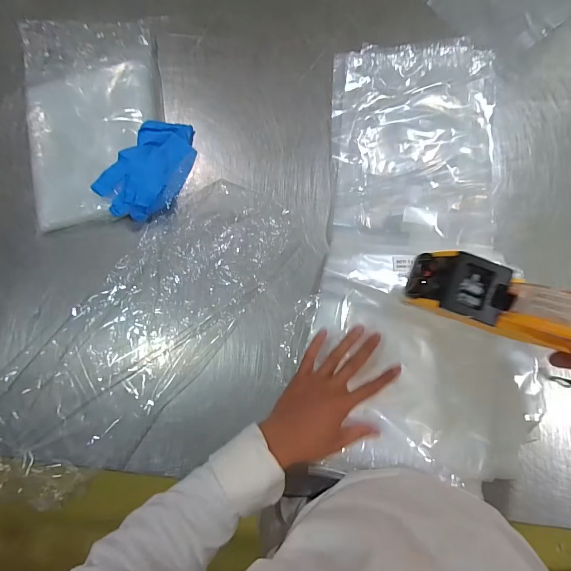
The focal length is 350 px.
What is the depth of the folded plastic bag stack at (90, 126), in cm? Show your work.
Edge pixels: (81, 22), (97, 220)
Actual span ≈ 32.1 cm
Apparent span = √((97 - 81)² + (220 - 22)²) = 199 px
Depth = focal length · actual span / apparent span = 350 · 32.1 / 199 = 56.5 cm
